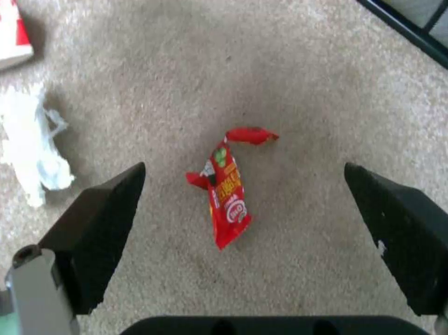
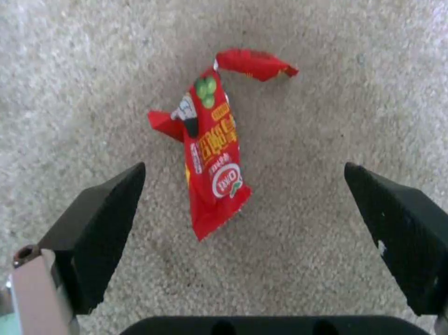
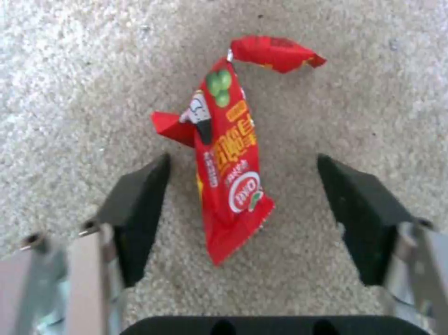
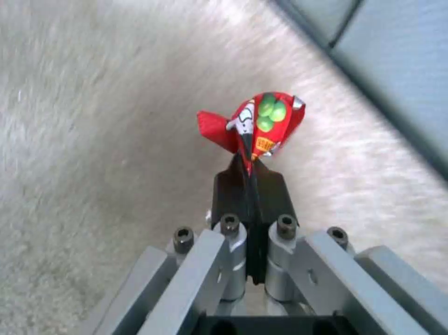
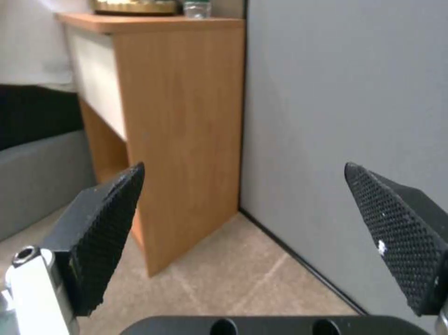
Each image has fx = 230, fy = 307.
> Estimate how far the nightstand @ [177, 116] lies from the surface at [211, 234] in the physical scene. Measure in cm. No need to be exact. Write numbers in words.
thirty-two centimetres
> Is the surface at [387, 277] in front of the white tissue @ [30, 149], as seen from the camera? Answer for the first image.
yes
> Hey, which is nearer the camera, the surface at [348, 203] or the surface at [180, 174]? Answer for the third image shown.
the surface at [348, 203]
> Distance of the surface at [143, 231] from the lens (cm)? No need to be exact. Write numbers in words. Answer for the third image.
nine centimetres
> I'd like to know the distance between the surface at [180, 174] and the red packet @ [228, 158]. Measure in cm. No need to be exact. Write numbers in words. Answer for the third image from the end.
three centimetres
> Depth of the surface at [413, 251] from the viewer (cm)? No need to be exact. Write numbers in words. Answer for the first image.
eight centimetres
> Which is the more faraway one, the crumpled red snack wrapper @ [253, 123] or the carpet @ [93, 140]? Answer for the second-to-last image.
the carpet
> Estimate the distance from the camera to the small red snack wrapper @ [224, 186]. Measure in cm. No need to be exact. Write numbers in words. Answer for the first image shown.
twenty-two centimetres
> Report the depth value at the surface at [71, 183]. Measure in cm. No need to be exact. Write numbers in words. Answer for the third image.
twelve centimetres
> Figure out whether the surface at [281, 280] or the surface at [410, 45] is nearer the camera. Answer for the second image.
the surface at [281, 280]
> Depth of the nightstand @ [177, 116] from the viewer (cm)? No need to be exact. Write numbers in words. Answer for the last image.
fifty-one centimetres
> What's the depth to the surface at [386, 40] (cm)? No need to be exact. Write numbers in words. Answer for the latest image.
thirty-six centimetres
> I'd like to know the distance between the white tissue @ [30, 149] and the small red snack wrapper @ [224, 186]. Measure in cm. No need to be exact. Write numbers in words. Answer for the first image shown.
twenty-one centimetres
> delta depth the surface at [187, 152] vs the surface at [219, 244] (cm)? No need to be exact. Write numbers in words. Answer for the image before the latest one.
fourteen centimetres
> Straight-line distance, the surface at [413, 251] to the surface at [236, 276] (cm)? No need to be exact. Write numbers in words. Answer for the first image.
fifteen centimetres
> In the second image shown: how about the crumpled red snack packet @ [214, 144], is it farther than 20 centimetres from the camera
no
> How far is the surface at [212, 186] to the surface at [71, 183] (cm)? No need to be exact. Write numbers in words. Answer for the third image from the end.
eight centimetres
